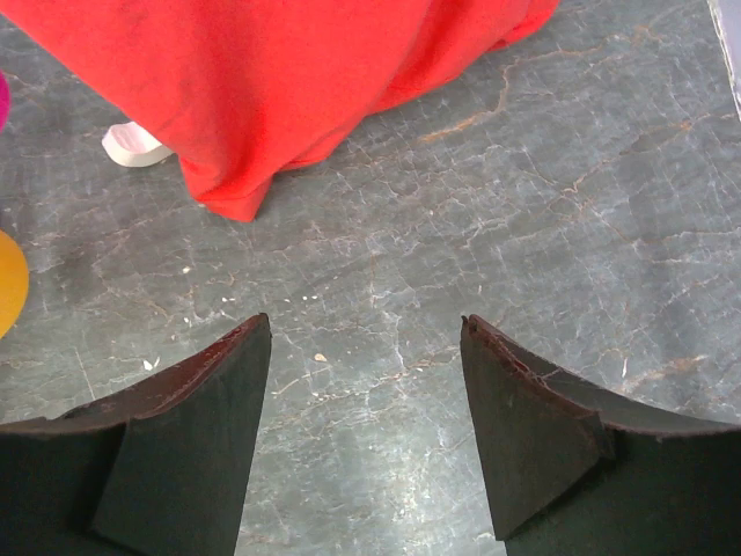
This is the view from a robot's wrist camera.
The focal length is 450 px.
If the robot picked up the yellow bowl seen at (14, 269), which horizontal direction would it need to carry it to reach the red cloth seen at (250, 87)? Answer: Right.
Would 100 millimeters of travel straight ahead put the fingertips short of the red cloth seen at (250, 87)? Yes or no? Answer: Yes.
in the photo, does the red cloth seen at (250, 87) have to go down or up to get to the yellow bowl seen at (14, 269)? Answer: Down.
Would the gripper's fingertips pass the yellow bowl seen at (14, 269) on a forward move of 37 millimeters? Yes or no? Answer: No.
